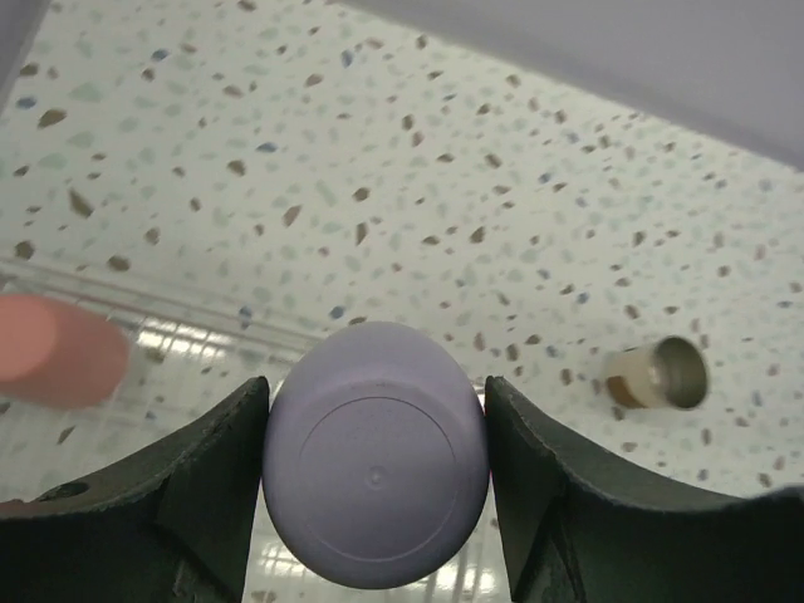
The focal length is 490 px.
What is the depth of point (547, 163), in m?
0.62
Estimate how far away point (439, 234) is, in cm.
54.9
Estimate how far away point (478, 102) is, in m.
0.61
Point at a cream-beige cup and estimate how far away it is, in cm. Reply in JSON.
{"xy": [662, 373], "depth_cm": 54.2}
